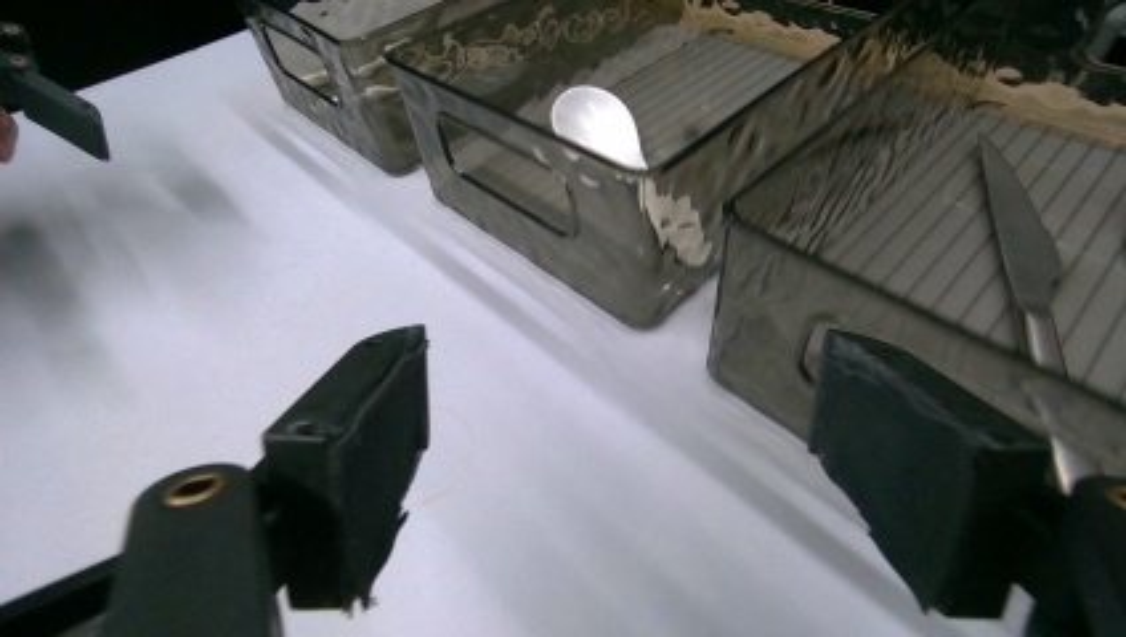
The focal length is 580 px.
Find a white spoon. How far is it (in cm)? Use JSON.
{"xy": [593, 120], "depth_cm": 30.3}
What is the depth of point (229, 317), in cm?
26.1
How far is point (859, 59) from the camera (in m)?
0.23
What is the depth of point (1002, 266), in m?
0.23
